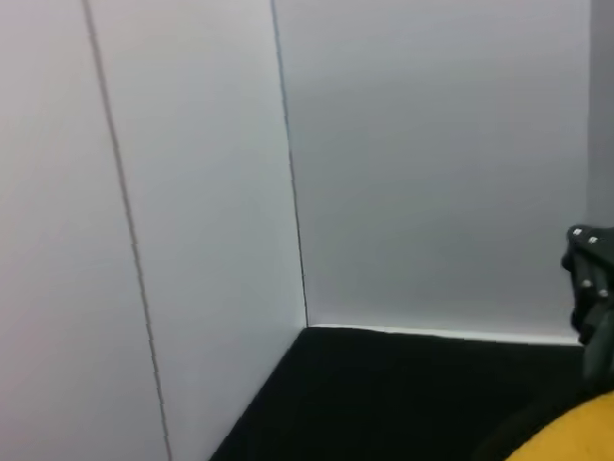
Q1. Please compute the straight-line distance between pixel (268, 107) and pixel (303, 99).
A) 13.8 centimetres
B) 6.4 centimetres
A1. B) 6.4 centimetres

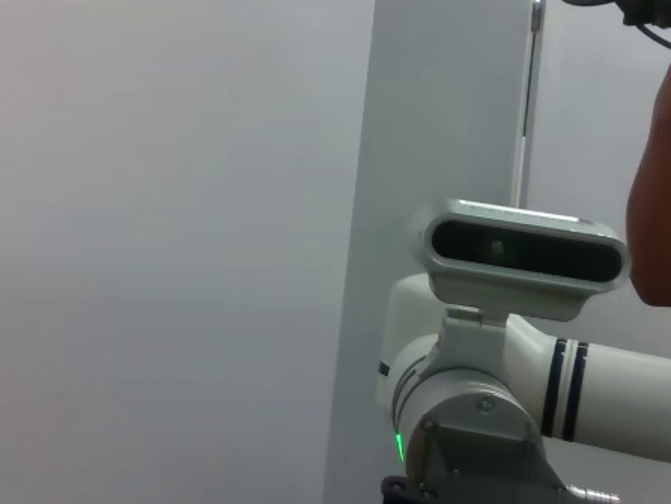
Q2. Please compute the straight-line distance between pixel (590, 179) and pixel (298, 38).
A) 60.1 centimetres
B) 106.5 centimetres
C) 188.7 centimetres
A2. A) 60.1 centimetres

